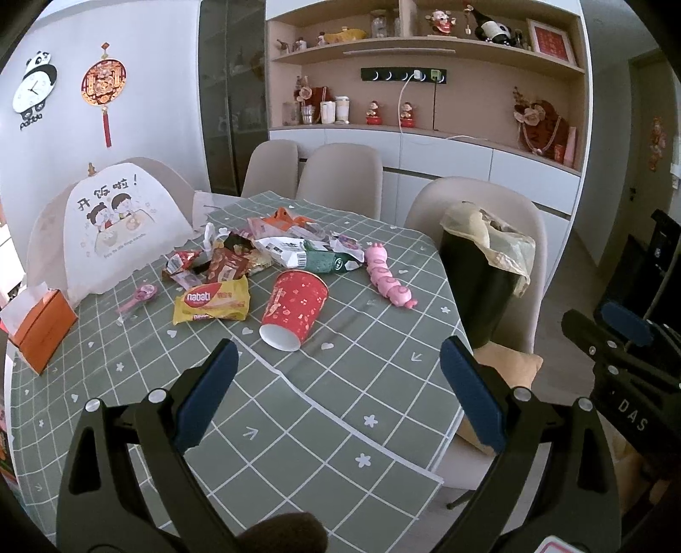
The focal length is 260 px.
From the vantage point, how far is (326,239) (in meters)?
0.484

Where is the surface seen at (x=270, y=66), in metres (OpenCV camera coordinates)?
(-0.406, -1.216, 1.168)

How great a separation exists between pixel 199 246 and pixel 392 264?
0.407 metres

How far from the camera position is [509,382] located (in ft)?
1.489

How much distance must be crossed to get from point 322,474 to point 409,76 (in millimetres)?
1547

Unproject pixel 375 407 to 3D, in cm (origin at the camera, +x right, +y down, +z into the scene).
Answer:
(3.7, 13.6, 23.5)

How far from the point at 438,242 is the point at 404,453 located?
1.620 feet

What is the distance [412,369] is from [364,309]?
0.111 metres

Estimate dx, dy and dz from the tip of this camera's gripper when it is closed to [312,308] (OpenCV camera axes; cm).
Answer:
(-2.9, 0.8, 16.9)

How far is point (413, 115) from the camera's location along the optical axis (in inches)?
46.72

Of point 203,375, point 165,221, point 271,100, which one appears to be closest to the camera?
point 203,375

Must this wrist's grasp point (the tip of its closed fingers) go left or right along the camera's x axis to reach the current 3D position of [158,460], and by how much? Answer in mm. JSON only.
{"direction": "left", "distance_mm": 43}

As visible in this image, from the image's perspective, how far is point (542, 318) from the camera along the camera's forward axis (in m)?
1.294

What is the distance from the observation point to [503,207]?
546 mm

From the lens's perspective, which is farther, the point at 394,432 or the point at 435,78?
the point at 435,78

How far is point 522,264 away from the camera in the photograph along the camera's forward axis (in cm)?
38.3

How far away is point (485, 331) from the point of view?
20.35 inches

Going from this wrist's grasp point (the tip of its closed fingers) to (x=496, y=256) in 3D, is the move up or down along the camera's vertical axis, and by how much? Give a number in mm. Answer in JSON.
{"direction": "up", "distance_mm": 58}

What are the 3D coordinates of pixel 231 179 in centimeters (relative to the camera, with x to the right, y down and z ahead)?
(-82.5, -70.9, 181.6)

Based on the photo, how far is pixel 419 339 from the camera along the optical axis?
309 millimetres

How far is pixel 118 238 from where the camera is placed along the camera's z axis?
42.1 cm

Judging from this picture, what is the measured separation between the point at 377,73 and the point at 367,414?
1.552 meters

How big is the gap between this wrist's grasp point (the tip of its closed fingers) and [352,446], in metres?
0.142

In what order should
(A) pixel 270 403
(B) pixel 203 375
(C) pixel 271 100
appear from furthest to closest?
(C) pixel 271 100, (A) pixel 270 403, (B) pixel 203 375

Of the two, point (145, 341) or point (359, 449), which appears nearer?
point (359, 449)

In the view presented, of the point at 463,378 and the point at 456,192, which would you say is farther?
the point at 456,192

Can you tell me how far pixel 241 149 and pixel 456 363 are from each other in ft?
6.245
